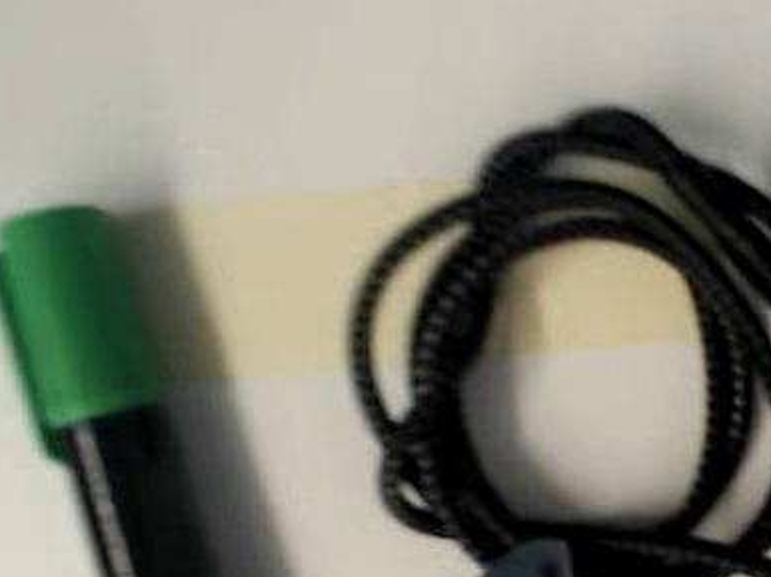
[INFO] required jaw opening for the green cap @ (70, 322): 19mm
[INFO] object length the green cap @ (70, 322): 32mm
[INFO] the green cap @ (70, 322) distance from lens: 255mm
